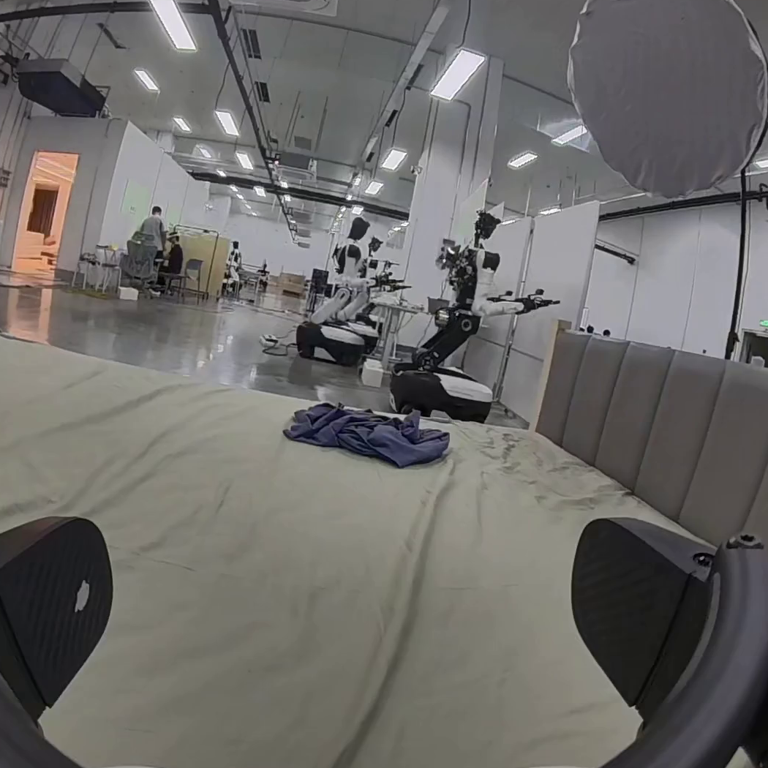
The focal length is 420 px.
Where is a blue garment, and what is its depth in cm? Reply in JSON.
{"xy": [372, 435], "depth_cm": 84.0}
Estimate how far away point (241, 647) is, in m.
0.287
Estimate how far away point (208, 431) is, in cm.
77.0
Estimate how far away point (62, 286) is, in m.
5.720
